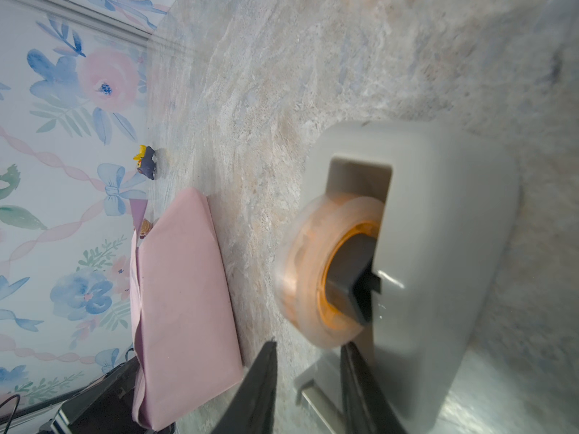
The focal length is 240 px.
[request] Tell me how to nudge the arm so it's aiming right at the grey tape dispenser located at x=442, y=225.
[reply] Right: 3.1 centimetres, up: 6.0 centimetres
[request] What's the left/right, up/down, in/out move that gets the jaws onto the orange-cored tape roll located at x=318, y=271?
[reply] Right: 0.1 centimetres, up: 4.2 centimetres, back: 0.4 centimetres
